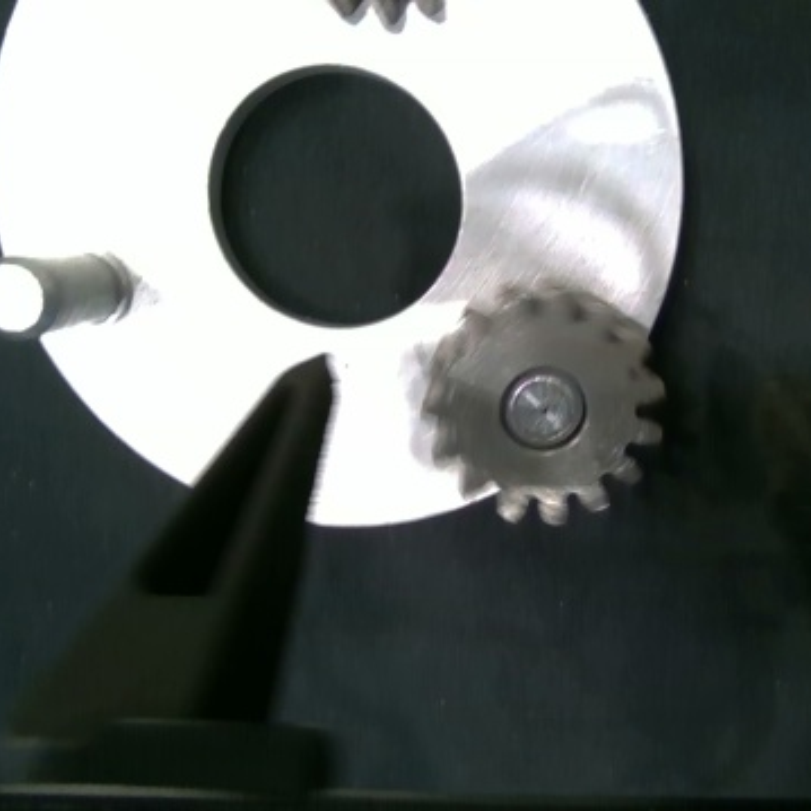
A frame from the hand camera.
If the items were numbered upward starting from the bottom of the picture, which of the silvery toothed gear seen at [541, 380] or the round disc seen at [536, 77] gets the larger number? The round disc
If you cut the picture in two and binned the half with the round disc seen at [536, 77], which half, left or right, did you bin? Right
